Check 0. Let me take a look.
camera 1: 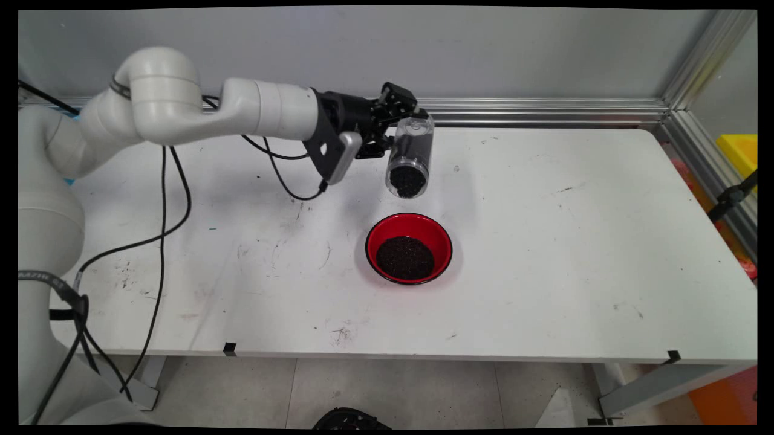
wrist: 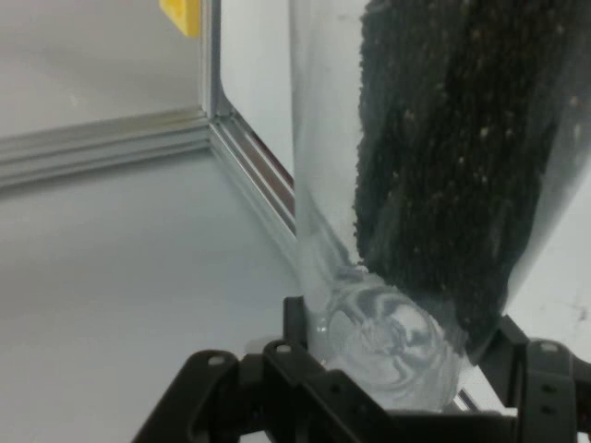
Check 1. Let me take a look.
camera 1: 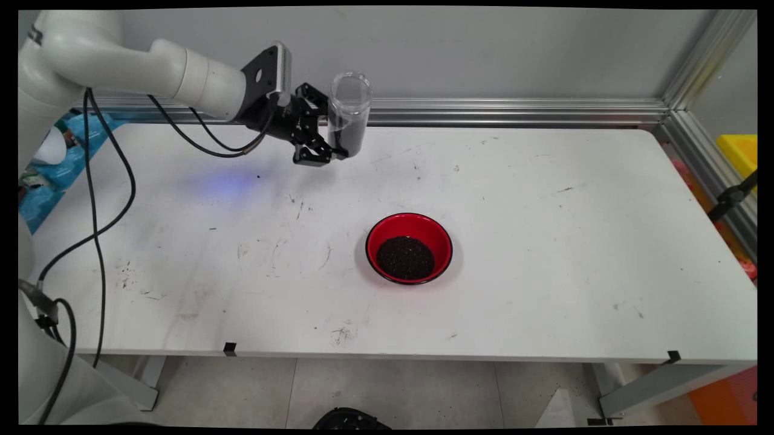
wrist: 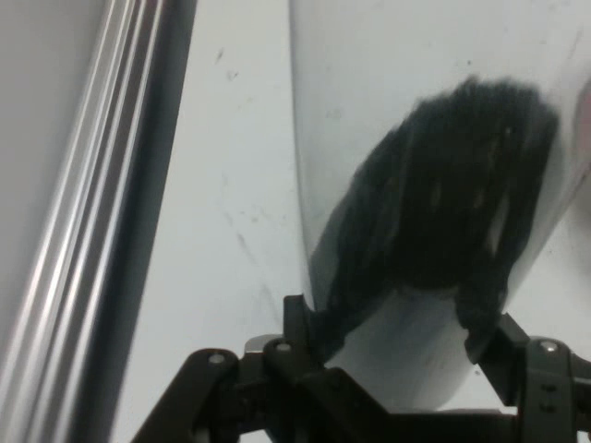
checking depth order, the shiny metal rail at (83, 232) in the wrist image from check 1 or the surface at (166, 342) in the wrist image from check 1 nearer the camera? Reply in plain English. Looks like the surface at (166, 342) in the wrist image from check 1.
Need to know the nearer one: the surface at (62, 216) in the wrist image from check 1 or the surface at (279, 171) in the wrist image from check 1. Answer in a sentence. Pretty sure it's the surface at (279, 171) in the wrist image from check 1.
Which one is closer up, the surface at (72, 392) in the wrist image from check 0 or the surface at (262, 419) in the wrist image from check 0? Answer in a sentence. The surface at (262, 419) in the wrist image from check 0 is closer to the camera.
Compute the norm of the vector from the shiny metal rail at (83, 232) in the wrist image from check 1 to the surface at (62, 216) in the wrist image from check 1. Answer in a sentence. I get 3.1 cm.
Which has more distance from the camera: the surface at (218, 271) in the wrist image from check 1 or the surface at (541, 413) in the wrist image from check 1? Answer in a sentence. The surface at (218, 271) in the wrist image from check 1 sits farther back.
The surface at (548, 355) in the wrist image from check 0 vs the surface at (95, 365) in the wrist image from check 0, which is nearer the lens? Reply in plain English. The surface at (548, 355) in the wrist image from check 0, by the look of it.
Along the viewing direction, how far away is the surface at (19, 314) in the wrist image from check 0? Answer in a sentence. It's 69.9 cm away.
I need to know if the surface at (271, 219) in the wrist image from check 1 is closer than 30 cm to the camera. No
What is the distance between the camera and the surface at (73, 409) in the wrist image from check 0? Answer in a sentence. The camera is 61.2 cm from the surface at (73, 409) in the wrist image from check 0.
